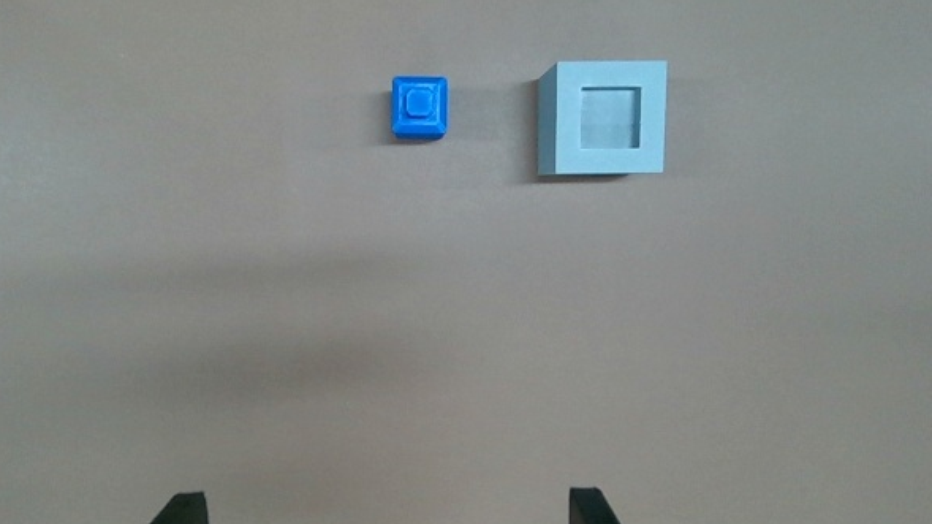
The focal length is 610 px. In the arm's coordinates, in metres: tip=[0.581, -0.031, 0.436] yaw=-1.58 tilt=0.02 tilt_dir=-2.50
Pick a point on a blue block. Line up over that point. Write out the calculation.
Blue block: at (600, 108)
Where the gripper would land: (418, 265)
Error right in the image ≈ 0.157 m
Error up in the image ≈ 0.136 m
Image right, in the arm's axes = (cos(yaw), sin(yaw)) = (cos(-1.58), sin(-1.58)) = (-0.009, -1.000)
Image up, in the arm's axes = (-sin(yaw), cos(yaw)) = (1.000, -0.009)
Move = error right × image right + error up × image up = 0.157 × (-0.009, -1.000) + 0.136 × (1.000, -0.009) = (0.135, -0.158) m
New position = tip + move = (0.581, -0.031) + (0.135, -0.158) = (0.716, -0.189) m
Distance to move = √(0.135² + (-0.158)²) = 0.208 m
Lined up to begin with (within 0.02 m)? 0.208 ≥ 0.02, so no
